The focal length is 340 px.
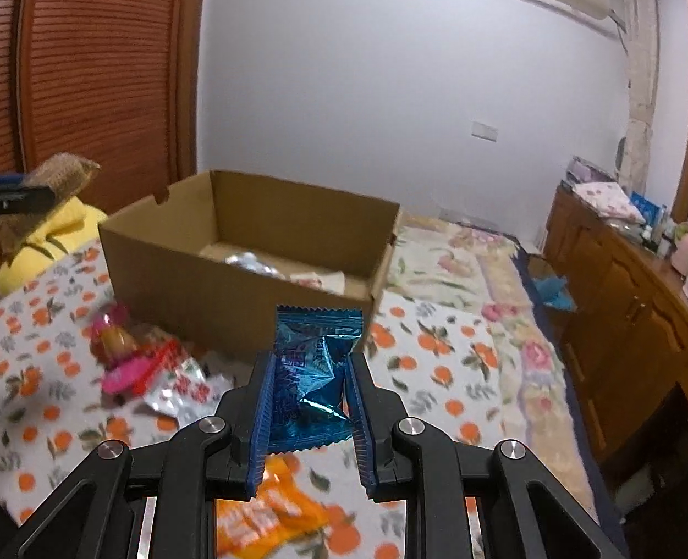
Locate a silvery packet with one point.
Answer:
(252, 260)

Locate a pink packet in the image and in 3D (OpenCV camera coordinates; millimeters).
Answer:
(136,371), at (-190, 87, 263)

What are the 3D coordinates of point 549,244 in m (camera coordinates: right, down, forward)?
(1.368, -0.220, 1.945)

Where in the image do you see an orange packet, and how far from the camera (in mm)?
(268, 514), 197 mm

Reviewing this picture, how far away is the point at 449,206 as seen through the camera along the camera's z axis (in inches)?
84.16

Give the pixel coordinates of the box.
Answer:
(186, 282)

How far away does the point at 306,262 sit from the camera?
1.713 feet

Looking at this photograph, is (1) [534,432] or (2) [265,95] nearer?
(1) [534,432]

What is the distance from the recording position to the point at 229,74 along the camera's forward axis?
6.250 feet

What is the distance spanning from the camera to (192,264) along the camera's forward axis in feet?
0.91

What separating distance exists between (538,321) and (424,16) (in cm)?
177.3

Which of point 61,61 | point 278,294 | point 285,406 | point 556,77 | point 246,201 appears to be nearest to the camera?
point 285,406

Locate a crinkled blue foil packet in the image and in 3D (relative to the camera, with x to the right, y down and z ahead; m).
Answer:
(315,371), at (-0.009, 0.032, 0.114)

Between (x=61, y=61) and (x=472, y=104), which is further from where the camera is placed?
(x=472, y=104)

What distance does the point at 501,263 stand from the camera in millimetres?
1246

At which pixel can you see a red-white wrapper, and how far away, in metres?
(180, 388), 0.274 metres

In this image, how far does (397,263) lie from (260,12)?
6.130 feet

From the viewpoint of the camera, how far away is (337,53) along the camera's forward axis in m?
1.75

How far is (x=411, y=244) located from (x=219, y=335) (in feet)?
3.49

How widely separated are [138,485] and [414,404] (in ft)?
0.99

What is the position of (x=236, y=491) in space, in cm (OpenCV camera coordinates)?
(-2.3, 4.9, 6.3)

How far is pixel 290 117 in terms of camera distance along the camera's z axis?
201.7 centimetres

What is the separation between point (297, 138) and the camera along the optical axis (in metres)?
2.09
